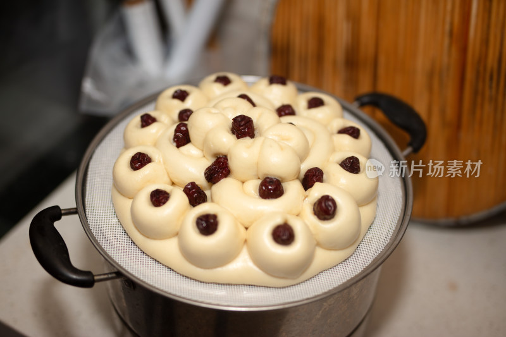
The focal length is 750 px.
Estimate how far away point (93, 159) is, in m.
0.704
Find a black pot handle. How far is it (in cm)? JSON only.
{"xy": [59, 250], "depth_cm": 59.8}
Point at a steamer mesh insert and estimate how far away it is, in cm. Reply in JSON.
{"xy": [228, 292], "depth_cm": 60.1}
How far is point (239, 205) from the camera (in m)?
0.606
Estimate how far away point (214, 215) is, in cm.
59.4
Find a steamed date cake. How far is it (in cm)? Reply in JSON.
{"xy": [245, 182], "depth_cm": 63.0}
